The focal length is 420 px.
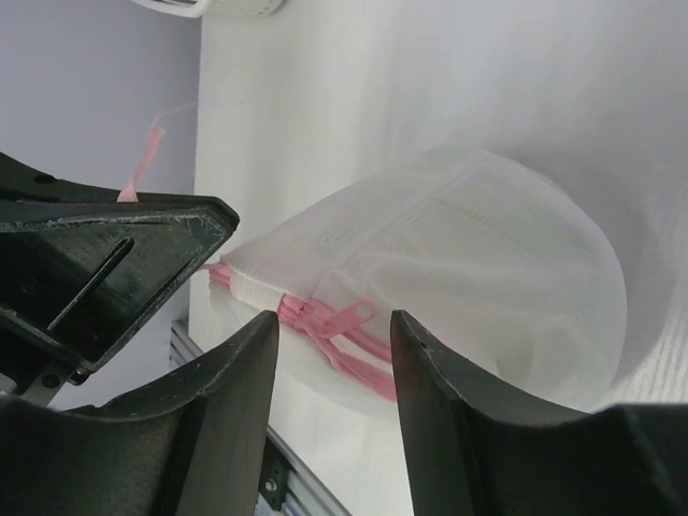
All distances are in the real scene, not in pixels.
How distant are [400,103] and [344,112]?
66 mm

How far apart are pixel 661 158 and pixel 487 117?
99 mm

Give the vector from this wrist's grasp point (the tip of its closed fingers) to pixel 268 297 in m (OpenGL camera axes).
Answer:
(-0.026, 0.006, -0.015)

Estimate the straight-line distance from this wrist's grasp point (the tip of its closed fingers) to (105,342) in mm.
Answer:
93

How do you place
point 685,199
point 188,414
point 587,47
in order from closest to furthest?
1. point 188,414
2. point 685,199
3. point 587,47

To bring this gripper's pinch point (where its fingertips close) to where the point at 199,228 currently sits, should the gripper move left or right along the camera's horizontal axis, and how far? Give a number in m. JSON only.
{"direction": "left", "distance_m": 0.046}

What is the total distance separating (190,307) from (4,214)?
1.900 feet

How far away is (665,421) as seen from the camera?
3.3 cm

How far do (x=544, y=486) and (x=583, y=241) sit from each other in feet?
0.67

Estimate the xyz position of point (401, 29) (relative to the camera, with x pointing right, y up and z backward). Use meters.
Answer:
(0.043, 0.173, -0.311)

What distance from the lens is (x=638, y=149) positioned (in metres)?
0.20

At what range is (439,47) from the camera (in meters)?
0.29

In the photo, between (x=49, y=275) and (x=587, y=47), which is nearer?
(x=49, y=275)

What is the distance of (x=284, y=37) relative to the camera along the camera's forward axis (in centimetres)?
43.2

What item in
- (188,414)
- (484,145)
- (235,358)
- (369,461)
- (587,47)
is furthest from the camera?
(369,461)

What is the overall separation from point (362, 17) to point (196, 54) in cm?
42.3

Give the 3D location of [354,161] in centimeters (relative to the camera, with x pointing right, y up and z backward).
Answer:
(0.9, 8.5, -36.0)

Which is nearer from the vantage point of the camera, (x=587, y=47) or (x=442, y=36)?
(x=587, y=47)

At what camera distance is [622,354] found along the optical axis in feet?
0.69

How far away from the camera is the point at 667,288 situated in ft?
0.64

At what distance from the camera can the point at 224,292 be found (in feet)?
0.57

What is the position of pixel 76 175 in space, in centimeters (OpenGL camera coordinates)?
(-39.3, 12.6, -61.4)

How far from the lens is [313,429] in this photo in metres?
0.43

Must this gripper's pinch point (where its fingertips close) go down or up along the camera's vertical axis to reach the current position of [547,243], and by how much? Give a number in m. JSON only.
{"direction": "up", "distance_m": 0.030}

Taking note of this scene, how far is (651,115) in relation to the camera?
0.642ft

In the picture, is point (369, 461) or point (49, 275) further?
point (369, 461)

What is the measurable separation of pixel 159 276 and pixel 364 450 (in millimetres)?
284
